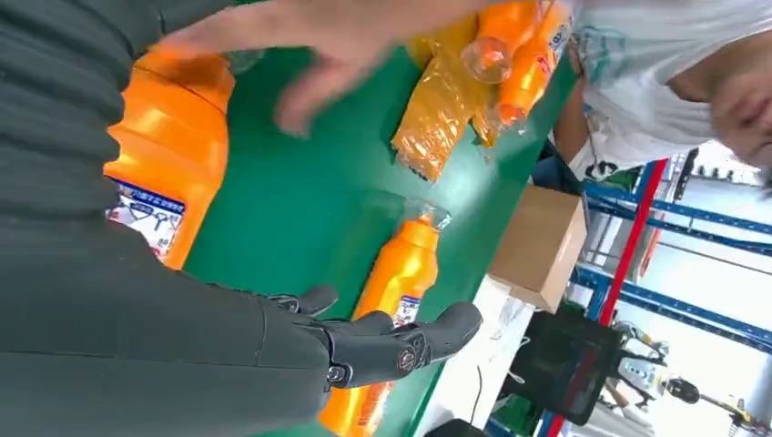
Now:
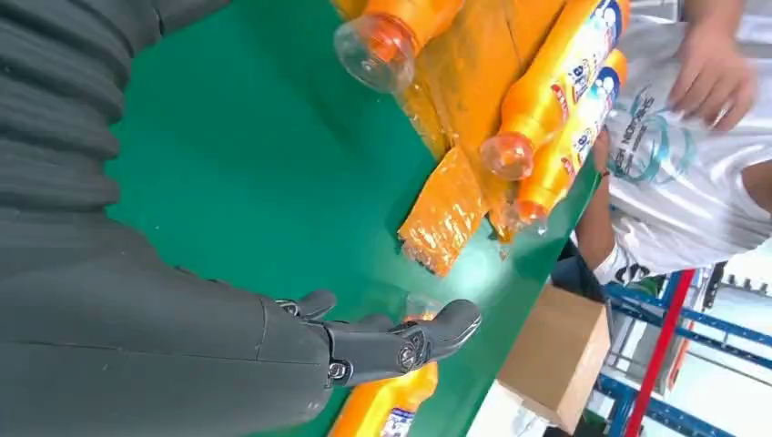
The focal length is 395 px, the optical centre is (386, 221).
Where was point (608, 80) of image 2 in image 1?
out of view
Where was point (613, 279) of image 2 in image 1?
[584, 175]
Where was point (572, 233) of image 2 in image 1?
[550, 132]
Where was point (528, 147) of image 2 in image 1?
[506, 50]
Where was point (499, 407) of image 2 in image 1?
[490, 299]
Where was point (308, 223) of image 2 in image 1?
[311, 139]
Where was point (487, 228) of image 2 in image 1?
[471, 134]
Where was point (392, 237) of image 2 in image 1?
[387, 147]
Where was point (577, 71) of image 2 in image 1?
out of view
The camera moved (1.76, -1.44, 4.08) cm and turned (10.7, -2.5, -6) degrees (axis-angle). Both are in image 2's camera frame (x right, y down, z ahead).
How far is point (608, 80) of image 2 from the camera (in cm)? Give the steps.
Same point in image 1: out of view, so can't triangulate
Depth ~ 52.8 cm
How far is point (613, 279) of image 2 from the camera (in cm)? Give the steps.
Same point in image 1: (584, 175)
Lens distortion: small
With the camera's turn undone = (584, 175) rotated by (-10.7, 2.5, 6) degrees = (606, 271)
Parallax in y = 271 - 279 = -8 px, too small to triangulate
Depth ~ 81.2 cm
